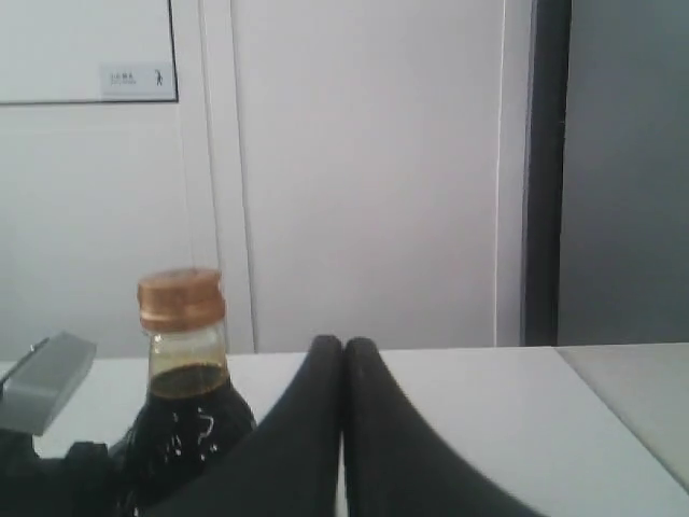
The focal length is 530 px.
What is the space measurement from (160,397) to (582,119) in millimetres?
983

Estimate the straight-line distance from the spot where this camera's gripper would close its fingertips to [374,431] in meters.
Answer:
0.042

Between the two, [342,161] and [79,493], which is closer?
[79,493]

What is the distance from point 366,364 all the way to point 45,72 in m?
1.205

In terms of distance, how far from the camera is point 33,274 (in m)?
1.154

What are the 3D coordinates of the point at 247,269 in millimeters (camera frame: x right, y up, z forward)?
(-206, -74, 1142)

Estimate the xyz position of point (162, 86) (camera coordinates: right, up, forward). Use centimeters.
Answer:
(-36.6, 30.0, 108.0)

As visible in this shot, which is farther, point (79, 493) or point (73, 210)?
point (73, 210)

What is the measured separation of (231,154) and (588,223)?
0.726m

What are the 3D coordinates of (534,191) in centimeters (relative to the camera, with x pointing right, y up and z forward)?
(38.8, 8.9, 107.8)

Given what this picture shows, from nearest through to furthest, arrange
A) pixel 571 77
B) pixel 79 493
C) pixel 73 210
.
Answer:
pixel 79 493 < pixel 571 77 < pixel 73 210

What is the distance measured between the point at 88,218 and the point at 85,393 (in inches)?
21.70

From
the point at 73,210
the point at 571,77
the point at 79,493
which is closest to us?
the point at 79,493

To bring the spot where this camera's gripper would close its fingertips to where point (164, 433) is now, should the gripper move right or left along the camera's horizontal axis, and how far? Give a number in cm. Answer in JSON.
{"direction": "left", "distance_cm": 8.2}

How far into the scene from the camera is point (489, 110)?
1.074 meters

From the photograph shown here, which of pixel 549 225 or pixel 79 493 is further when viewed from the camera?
pixel 549 225

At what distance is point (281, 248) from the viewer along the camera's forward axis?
1.134 metres

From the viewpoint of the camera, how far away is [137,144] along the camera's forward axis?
3.598 ft

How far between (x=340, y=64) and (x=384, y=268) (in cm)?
43.2

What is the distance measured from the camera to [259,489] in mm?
62

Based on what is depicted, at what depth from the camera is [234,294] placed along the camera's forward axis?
3.782 feet

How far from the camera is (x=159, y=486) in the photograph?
0.793 ft

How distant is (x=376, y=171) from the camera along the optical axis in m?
1.100

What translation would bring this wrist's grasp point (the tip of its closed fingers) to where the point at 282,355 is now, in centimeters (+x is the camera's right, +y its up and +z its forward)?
(-8.5, -14.0, 63.6)

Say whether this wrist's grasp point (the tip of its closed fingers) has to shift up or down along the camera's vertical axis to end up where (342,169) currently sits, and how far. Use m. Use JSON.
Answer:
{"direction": "up", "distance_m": 0.168}

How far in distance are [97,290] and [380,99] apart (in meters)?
0.727

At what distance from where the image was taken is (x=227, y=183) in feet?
3.631
